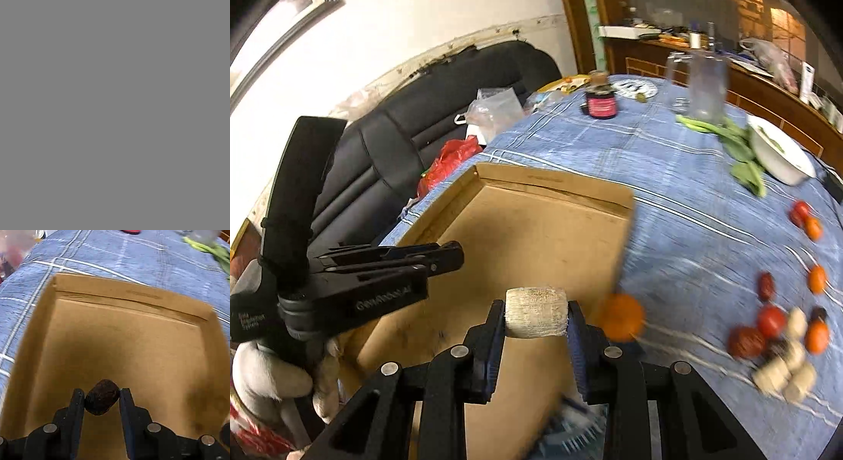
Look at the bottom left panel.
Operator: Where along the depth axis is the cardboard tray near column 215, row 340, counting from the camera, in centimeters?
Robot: Depth: 18.9 cm.
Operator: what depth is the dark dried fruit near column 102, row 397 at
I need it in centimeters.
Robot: 11.6 cm or so.
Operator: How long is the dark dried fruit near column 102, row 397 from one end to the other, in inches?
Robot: I'd guess 1.1 in.
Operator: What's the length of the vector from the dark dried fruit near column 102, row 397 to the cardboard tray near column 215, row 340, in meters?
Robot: That's roughly 0.164 m.
